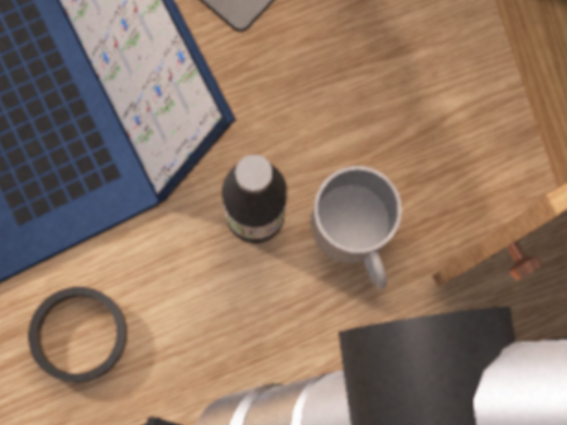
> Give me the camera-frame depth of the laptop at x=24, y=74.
Around 118.1 centimetres.
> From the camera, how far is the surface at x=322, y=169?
Around 118.4 centimetres.
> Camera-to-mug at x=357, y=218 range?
Around 117.2 centimetres.
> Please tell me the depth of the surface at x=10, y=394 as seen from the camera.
Around 114.4 centimetres.
